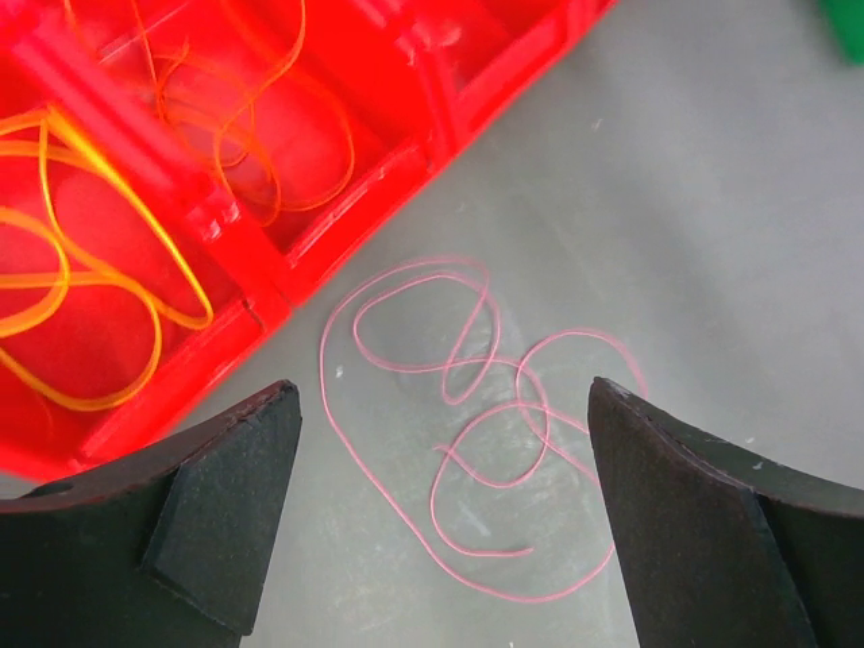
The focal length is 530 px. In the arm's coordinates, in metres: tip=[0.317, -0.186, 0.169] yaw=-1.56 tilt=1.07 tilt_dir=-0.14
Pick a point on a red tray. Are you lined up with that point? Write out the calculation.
Red tray: at (407, 74)
Spot straight below the gripper: (371, 405)
Offset right in the image ≈ 0.003 m
Offset up in the image ≈ 0.152 m
Image right, in the arm's axes = (cos(yaw), sin(yaw)) = (cos(-1.56), sin(-1.56)) = (0.011, -1.000)
Image up, in the arm's axes = (-sin(yaw), cos(yaw)) = (1.000, 0.011)
Move = offset right × image right + offset up × image up = 0.003 × (0.011, -1.000) + 0.152 × (1.000, 0.011) = (0.152, -0.001) m
Target = tip + move = (0.317, -0.186) + (0.152, -0.001) = (0.469, -0.187) m
Distance to move = √(0.152² + (-0.001)²) = 0.152 m
Lined up (within 0.02 m)? 0.152 ≥ 0.02, so no
